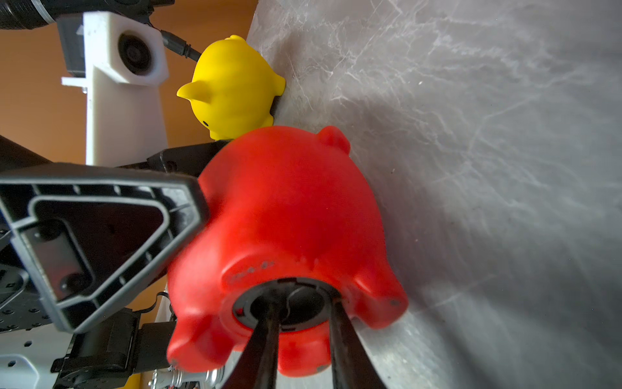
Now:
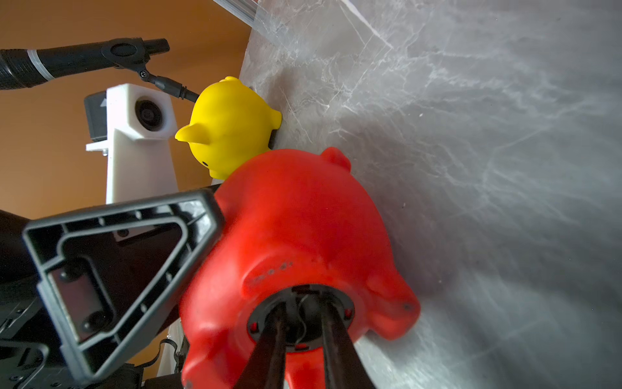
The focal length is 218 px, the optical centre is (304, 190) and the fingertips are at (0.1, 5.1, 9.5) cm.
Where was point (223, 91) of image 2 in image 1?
[227, 50]
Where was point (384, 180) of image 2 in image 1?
[378, 146]
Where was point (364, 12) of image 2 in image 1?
out of view
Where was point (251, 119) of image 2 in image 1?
[254, 83]
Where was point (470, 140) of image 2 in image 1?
[462, 109]
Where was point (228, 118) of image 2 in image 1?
[231, 79]
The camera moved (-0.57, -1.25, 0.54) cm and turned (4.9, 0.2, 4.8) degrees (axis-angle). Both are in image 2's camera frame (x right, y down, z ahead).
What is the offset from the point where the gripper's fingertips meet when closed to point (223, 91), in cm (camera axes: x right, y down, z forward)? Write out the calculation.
In image 1: (227, 50)
Lens distortion: small, but non-square pixels can throw off triangulation
Estimated depth ≈ 25.5 cm
Right of the camera ≈ -9.5 cm
Down from the camera ≈ -10.7 cm
From the fingertips = (right, down, depth) - fingertips = (-9.5, -10.7, 25.5) - (0.1, 5.1, 9.5) = (-9.6, -15.8, 16.0) cm
Between the fingers? no
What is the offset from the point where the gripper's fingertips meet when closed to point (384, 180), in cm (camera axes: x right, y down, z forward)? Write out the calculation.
In image 1: (378, 146)
Lens distortion: small, but non-square pixels can throw off triangulation
Estimated depth ≈ 14.5 cm
Right of the camera = (x - centre x) · depth / focal length = (384 - 304) · 14.5 / 218 = 5.3 cm
Down from the camera = (y - centre y) · depth / focal length = (180 - 190) · 14.5 / 218 = -0.7 cm
From the fingertips = (right, down, depth) - fingertips = (5.3, -0.7, 14.5) - (0.1, 5.1, 9.5) = (5.2, -5.8, 5.0) cm
Between the fingers? no
